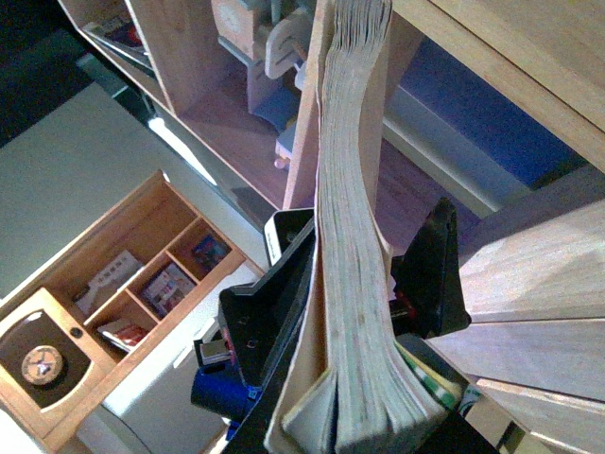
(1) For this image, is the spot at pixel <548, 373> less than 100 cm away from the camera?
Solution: yes
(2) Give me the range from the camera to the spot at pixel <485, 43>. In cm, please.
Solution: 21.9 cm
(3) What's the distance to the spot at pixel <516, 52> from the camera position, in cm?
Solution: 21.0 cm
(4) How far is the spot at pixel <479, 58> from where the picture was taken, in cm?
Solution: 22.6 cm
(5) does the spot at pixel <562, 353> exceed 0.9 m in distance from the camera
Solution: no
